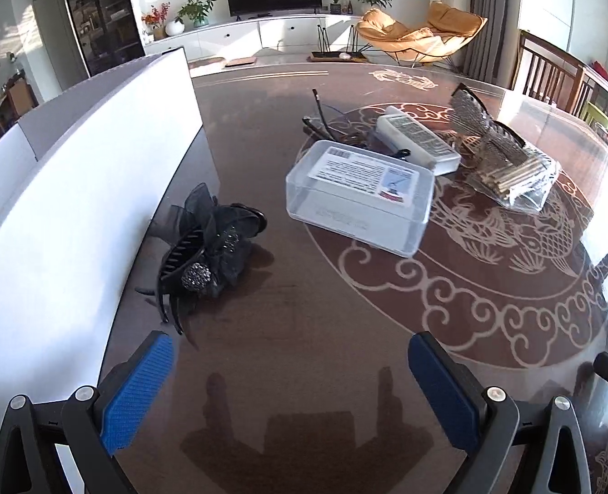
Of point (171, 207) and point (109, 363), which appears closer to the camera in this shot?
point (109, 363)

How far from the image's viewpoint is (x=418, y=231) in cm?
15.0

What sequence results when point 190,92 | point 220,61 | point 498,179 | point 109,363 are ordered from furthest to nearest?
point 220,61 > point 190,92 > point 498,179 > point 109,363

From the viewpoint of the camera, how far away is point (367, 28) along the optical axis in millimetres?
1406

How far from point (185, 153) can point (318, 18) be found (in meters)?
2.573

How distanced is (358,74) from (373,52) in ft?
6.777

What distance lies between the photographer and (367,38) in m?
1.407

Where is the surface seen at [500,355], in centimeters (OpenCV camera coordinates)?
(11.6, 6.2, 12.5)

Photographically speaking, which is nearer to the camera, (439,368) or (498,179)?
(439,368)

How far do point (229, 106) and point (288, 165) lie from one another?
166mm

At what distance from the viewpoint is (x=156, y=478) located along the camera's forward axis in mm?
91

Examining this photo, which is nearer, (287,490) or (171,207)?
(287,490)

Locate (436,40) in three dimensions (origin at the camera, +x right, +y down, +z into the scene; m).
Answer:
(0.805, -1.230, 1.191)

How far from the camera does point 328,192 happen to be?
16.0 centimetres

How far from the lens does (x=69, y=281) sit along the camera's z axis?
0.107 metres

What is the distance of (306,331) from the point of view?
0.143 m

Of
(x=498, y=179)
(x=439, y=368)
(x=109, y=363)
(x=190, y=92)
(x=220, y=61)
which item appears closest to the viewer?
(x=439, y=368)

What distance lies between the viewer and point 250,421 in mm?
114

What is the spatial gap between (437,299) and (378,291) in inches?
1.46

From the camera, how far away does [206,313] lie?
150 mm

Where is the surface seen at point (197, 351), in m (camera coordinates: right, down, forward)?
(-0.057, 0.056, 0.136)

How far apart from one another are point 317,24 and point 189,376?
2.766 metres

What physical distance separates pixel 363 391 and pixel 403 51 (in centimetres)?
184.4
